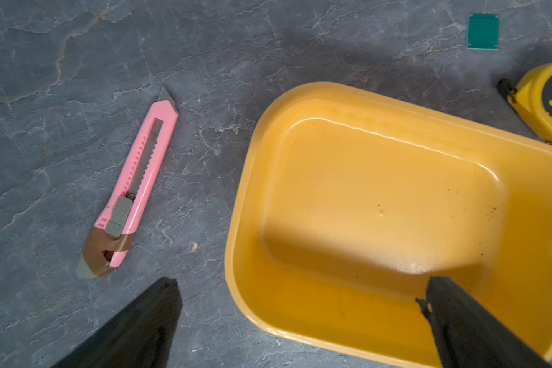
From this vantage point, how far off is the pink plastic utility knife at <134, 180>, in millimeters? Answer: about 222 millimeters
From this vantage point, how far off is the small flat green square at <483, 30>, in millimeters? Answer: about 237 millimeters
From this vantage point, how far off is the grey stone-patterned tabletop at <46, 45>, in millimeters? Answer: about 224 millimeters
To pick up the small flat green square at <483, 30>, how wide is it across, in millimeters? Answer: about 31 millimeters
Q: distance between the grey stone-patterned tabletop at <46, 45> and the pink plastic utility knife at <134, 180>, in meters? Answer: about 0.135 meters
